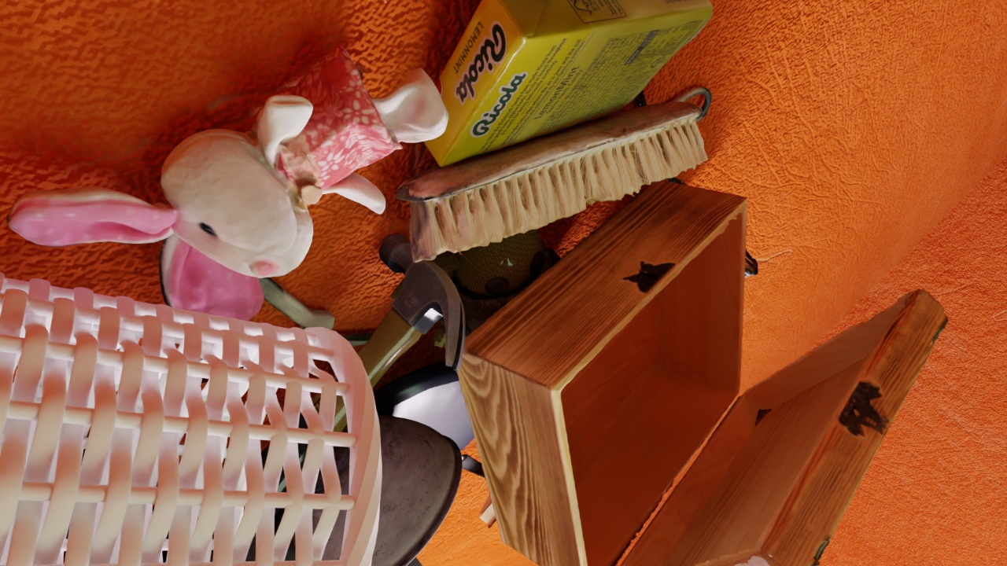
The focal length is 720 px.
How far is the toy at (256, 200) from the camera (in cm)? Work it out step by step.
Edge pixels: (41, 245), (423, 69)
True size ≈ 21.7 cm
Size in pixels = √((423 - 41)² + (245 - 69)²) = 421 px
Distance = focal length × true size / size in pixels = 720 × 21.7 / 421 = 37.1 cm
